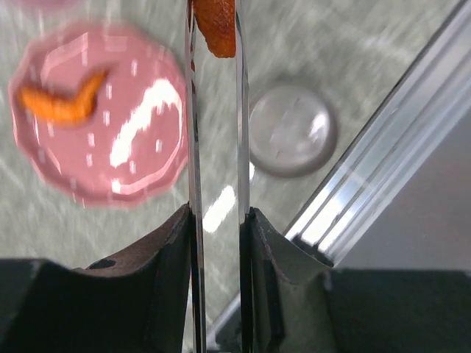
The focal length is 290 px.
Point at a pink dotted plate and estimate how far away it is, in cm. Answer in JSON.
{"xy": [118, 159], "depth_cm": 33.4}
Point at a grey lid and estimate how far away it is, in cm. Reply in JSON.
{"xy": [291, 124], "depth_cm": 33.9}
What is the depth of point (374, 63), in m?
0.331
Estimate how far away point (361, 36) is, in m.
0.322
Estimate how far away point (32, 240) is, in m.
0.365
